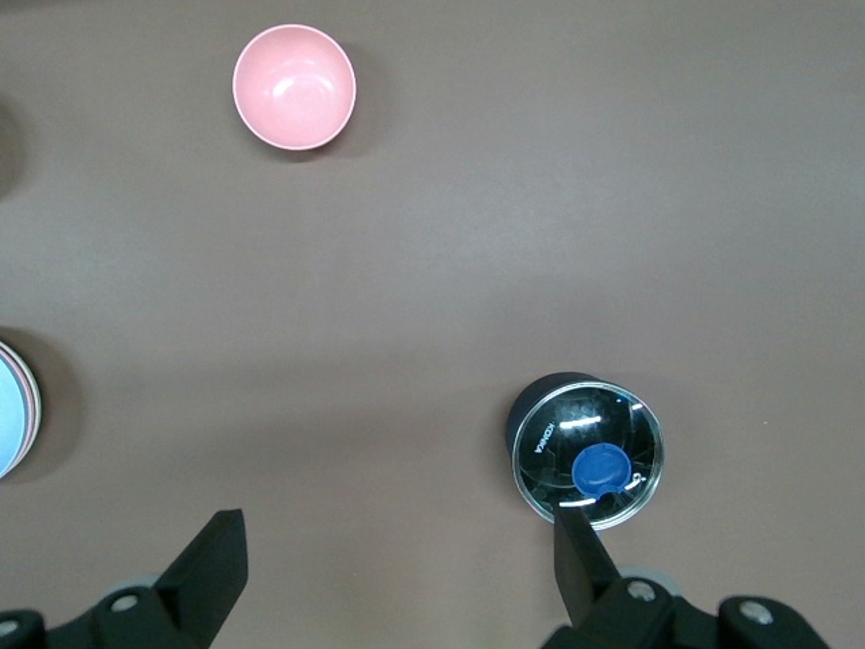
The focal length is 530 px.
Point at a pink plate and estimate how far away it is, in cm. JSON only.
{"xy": [295, 87], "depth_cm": 62.1}
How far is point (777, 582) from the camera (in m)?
0.69
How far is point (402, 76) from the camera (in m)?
0.63
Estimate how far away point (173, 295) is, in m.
0.65
